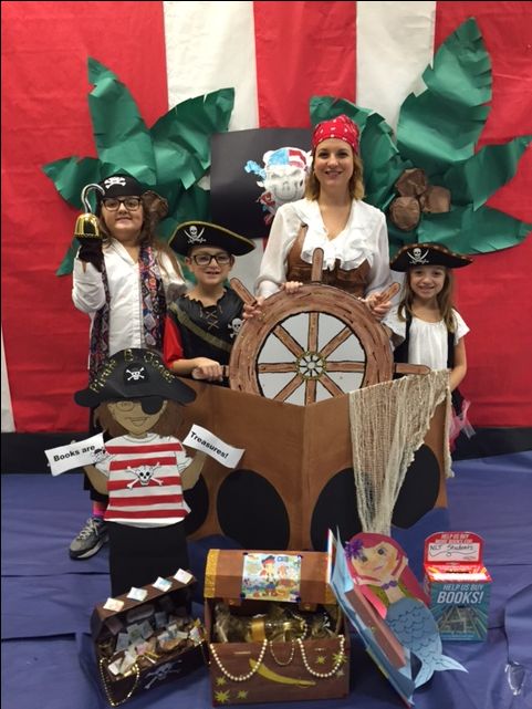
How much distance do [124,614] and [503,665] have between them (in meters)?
0.96

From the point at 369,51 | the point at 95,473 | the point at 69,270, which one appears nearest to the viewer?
the point at 95,473

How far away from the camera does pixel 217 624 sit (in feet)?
4.96

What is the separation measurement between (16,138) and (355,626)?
2060 mm

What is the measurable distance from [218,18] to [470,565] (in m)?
1.85

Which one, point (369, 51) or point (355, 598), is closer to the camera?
point (355, 598)

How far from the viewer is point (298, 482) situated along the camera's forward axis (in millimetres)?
1594

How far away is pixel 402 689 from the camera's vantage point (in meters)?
1.41

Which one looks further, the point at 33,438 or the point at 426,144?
the point at 33,438

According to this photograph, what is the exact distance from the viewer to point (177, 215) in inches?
77.0

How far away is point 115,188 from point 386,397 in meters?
0.93

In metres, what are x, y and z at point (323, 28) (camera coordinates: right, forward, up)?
(0.19, 2.05, 1.09)

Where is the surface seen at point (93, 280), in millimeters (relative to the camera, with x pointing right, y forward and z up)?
(-475, 1684, 204)

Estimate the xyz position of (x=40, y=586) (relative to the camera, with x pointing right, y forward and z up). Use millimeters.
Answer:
(-712, 1933, -733)

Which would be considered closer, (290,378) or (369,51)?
(290,378)

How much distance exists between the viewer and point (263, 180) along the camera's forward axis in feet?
6.31

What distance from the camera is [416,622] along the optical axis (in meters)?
1.52

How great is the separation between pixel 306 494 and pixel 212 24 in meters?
1.53

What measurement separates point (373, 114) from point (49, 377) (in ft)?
5.51

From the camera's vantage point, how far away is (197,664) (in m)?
1.56

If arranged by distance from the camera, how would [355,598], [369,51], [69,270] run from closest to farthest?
[355,598] < [369,51] < [69,270]

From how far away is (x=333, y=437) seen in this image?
62.1 inches

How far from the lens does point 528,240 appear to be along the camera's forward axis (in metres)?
1.43
